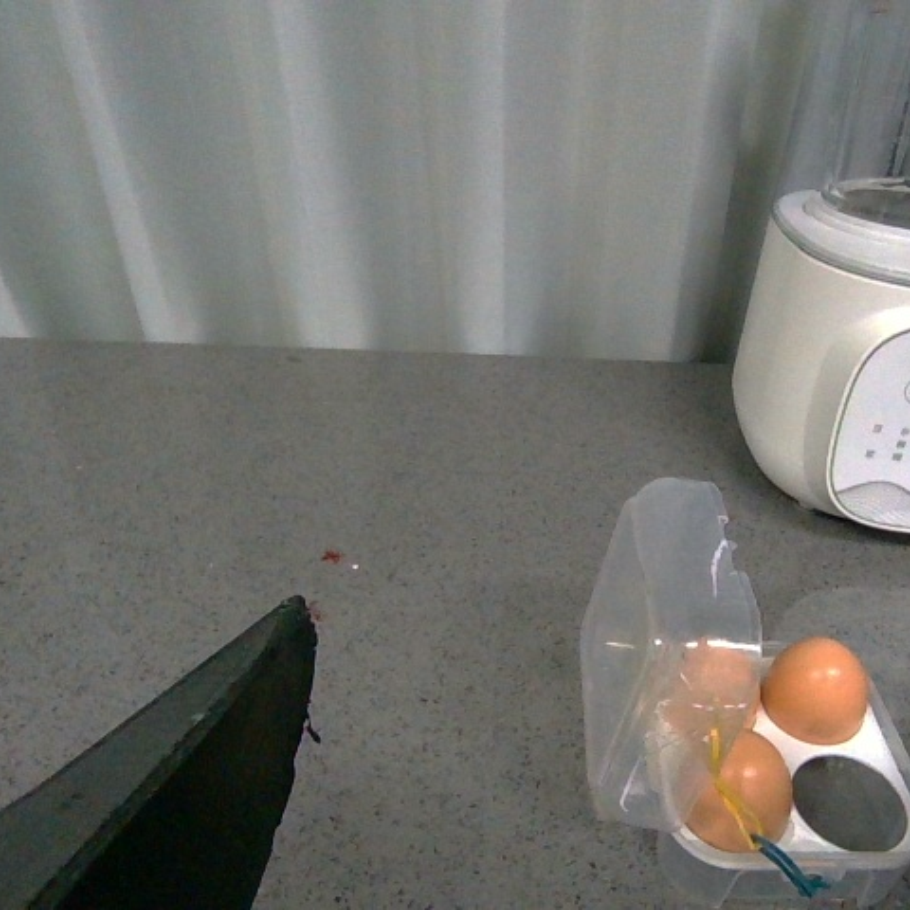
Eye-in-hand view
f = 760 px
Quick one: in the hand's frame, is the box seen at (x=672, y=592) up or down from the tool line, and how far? 6.6 cm down
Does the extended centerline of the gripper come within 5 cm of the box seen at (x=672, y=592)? no
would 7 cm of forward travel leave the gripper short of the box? yes
